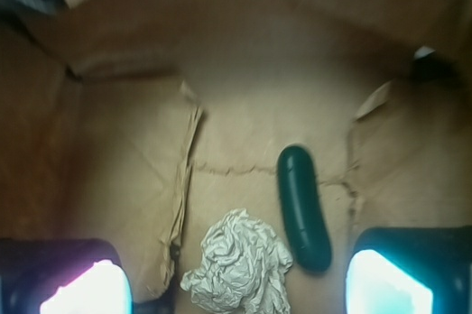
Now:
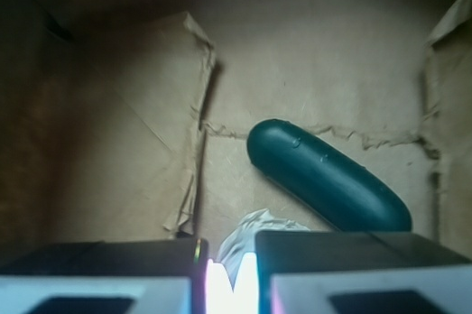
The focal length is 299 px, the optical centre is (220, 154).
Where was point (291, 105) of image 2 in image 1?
[256, 150]
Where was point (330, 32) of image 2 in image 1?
[288, 96]
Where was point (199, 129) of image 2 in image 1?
[187, 166]
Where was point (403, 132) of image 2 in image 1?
[335, 176]
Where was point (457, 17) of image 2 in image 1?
[375, 102]
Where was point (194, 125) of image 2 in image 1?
[183, 163]
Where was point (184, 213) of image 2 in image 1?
[175, 230]
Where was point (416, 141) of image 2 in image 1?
[343, 183]
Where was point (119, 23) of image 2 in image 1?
[123, 72]
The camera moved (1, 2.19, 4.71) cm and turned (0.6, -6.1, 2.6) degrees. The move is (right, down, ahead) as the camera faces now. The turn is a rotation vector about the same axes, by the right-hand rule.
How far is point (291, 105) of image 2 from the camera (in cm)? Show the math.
Match in image 1: (256, 150)
Lens distortion: small
With the camera's turn undone = (256, 150) rotated by (-0.6, 6.1, -2.6) degrees = (289, 151)
Shift in y = 151 - 105 = 46 px
Pixels from centre = 151 - 154 = -3 px
Depth = (focal length * move down - pixels from centre * move ahead) / shift = (299 * 2.19 - (-3) * 4.71) / 46 = (654.81 - (-14.13)) / 46 = 668.94 / 46 = 14.5 cm
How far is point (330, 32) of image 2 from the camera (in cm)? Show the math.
Match in image 1: (288, 96)
Lens distortion: small
With the camera's turn undone = (288, 96) rotated by (-0.6, 6.1, -2.6) degrees = (320, 94)
Shift in y = 94 - 32 = 62 px
Pixels from centre = 94 - 154 = -60 px
Depth = (focal length * move down - pixels from centre * move ahead) / shift = (299 * 2.19 - (-60) * 4.71) / 62 = (654.81 - (-282.6)) / 62 = 937.41 / 62 = 15.1 cm
